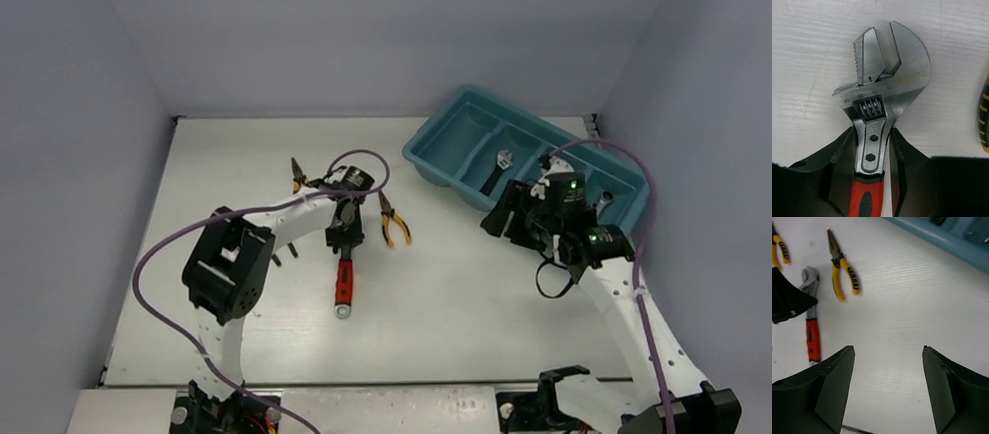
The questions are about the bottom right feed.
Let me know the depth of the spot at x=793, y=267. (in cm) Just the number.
46.0

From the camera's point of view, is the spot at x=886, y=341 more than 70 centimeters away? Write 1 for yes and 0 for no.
0

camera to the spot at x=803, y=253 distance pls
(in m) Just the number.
0.439

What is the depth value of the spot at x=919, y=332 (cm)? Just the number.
31.7

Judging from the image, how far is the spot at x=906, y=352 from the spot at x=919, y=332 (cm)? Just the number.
4.7

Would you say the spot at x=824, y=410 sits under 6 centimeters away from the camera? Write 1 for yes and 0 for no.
0

